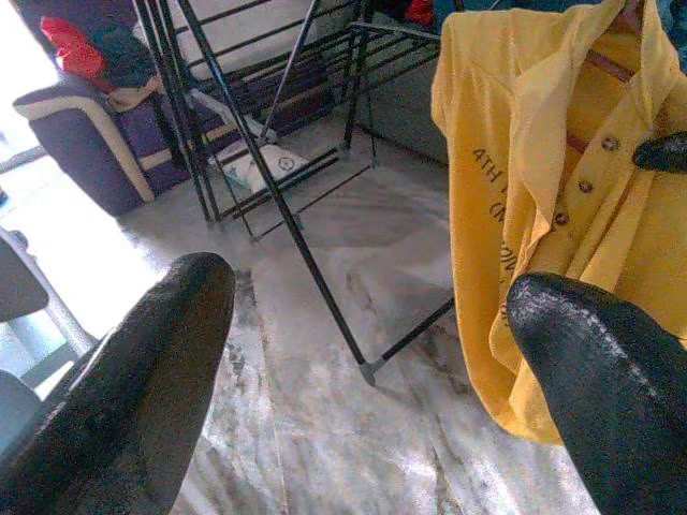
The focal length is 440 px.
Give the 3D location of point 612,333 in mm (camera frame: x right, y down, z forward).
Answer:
(43, 13, 70)

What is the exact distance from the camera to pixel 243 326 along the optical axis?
3.687 ft

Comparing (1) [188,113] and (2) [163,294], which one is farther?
(1) [188,113]

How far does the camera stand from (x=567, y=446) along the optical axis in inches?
3.16

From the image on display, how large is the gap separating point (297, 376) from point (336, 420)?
144 mm

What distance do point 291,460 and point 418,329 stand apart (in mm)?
381

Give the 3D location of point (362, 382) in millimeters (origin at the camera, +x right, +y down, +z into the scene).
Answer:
(35, 280, 958)

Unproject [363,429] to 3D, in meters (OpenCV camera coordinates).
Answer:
(0.034, 0.354, 0.881)

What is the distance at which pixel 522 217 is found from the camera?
1.312ft

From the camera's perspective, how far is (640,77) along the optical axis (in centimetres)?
29.2

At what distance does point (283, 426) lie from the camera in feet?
3.00

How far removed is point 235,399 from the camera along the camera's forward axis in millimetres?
978

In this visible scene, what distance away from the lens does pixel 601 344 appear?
2.78 inches

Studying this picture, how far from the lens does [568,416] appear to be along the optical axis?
8.0 centimetres

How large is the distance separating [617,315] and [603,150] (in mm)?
308

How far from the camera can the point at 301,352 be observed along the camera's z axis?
3.406 ft

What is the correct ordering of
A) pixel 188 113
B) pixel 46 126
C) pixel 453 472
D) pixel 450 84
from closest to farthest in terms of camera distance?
1. pixel 450 84
2. pixel 453 472
3. pixel 188 113
4. pixel 46 126

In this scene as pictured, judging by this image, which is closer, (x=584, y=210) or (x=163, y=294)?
(x=163, y=294)

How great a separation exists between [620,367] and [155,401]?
0.229 ft

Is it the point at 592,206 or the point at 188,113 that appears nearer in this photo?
the point at 592,206

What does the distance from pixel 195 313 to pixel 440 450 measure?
862mm

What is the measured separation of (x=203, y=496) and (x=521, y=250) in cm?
77.3

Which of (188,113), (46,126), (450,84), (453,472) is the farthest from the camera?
(46,126)
